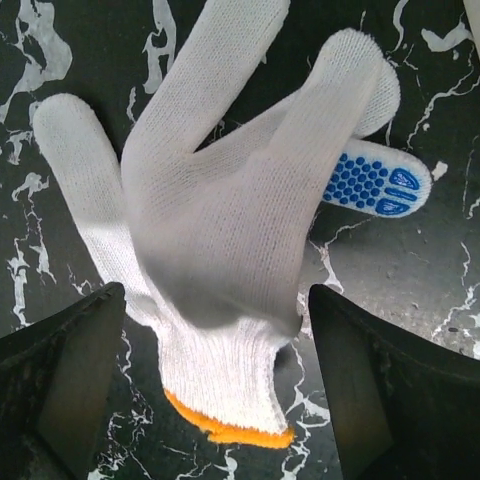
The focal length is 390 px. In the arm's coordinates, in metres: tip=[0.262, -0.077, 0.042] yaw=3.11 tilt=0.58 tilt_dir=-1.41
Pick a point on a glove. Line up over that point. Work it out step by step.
Glove: pixel (202, 232)
Where the gripper would land: (216, 292)
Offset right in the picture ≈ -0.003 m
Offset up in the picture ≈ 0.028 m
Picture right, in the arm's axes = (cos(yaw), sin(yaw)) = (cos(3.11), sin(3.11)) = (-1.000, 0.032)
Picture up, in the arm's axes = (-sin(yaw), cos(yaw)) = (-0.032, -1.000)
Move = offset right * picture right + offset up * picture up = -0.003 * (-1.000, 0.032) + 0.028 * (-0.032, -1.000) = (0.002, -0.028) m
Target = tip + move = (0.262, -0.077) + (0.002, -0.028) = (0.264, -0.105) m
Distance to move = sqrt(0.002^2 + (-0.028)^2) = 0.028 m
Lined up already (within 0.02 m)? 0.028 >= 0.02, so no
